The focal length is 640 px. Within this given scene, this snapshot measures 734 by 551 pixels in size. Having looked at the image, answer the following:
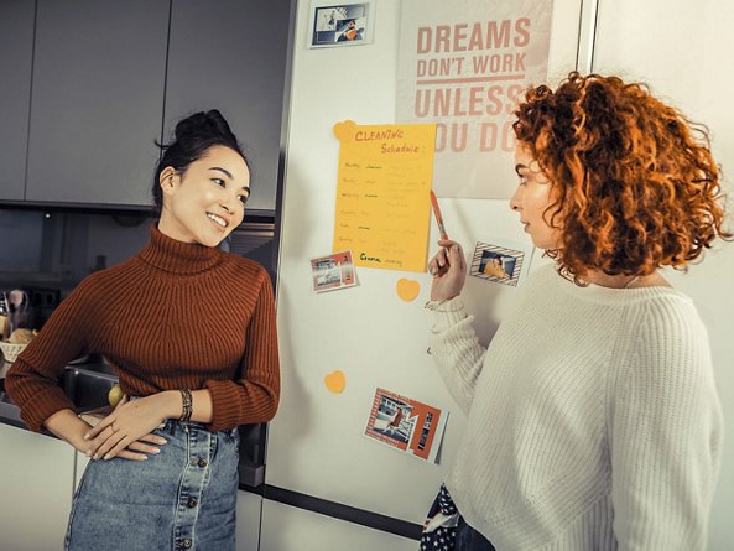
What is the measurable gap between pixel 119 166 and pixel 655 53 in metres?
1.60

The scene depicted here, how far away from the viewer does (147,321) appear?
122 centimetres

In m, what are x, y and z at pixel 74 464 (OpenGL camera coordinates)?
(-0.78, -0.51, -1.70)

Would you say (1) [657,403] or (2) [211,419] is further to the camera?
(2) [211,419]

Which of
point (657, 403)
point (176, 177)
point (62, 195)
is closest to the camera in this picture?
point (657, 403)

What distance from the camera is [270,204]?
179cm

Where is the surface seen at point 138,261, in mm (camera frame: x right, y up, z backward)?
(-462, 27, -1278)

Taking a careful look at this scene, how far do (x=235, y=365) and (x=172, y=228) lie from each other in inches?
12.0

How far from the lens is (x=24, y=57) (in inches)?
88.4

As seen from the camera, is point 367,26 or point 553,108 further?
point 367,26

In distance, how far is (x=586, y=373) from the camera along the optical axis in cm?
88

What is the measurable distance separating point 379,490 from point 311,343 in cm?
34

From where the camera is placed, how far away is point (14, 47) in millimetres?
2271

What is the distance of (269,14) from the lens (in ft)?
5.88

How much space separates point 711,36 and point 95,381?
6.38 feet

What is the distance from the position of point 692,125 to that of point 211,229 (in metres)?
0.88

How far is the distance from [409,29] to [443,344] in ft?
2.09

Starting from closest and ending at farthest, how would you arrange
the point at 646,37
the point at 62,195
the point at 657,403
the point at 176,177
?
the point at 657,403 < the point at 646,37 < the point at 176,177 < the point at 62,195

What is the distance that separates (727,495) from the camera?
1.04 metres

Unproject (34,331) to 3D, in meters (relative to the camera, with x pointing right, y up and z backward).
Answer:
(-1.26, -0.21, -2.38)

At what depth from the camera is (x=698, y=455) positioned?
780 mm

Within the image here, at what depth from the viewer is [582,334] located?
2.99 feet

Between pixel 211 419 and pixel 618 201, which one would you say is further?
pixel 211 419
